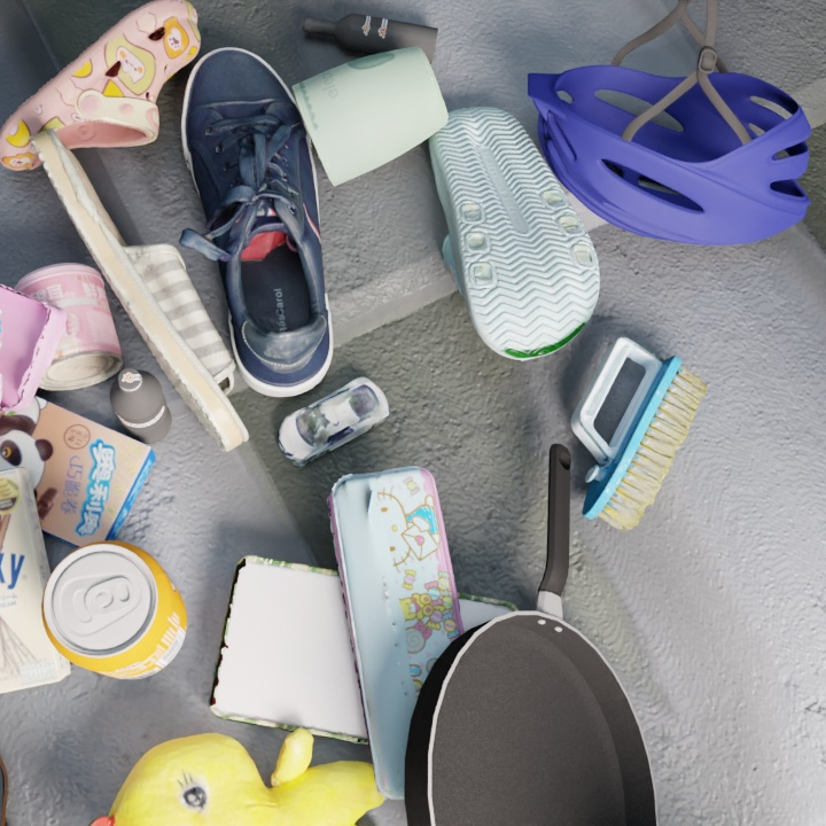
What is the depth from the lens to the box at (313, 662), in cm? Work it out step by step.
Edges: (241, 559), (514, 608)
Real size parallel to the image plane ≈ 19.3 cm
Size in pixels = √((514 − 241)² + (608 − 559)²) = 277 px
Focal length ≈ 1050 px
Distance = focal length × real size / size in pixels = 1050 × 19.3 / 277 = 73.2 cm
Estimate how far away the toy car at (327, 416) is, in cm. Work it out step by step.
Edges: (281, 449), (384, 393)
Real size parallel to the image plane ≈ 8.8 cm
Size in pixels = √((384 − 281)² + (449 − 393)²) = 117 px
Distance = focal length × real size / size in pixels = 1050 × 8.8 / 117 = 79.0 cm
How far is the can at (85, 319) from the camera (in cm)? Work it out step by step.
Edges: (54, 264), (85, 388)
Real size parallel to the image plane ≈ 9.5 cm
Size in pixels = √((85 − 54)² + (388 − 264)²) = 128 px
Distance = focal length × real size / size in pixels = 1050 × 9.5 / 128 = 77.9 cm
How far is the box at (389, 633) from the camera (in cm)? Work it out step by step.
Edges: (347, 475), (403, 797)
Real size parallel to the image plane ≈ 21.6 cm
Size in pixels = √((403 − 347)² + (797 − 475)²) = 327 px
Distance = focal length × real size / size in pixels = 1050 × 21.6 / 327 = 69.4 cm
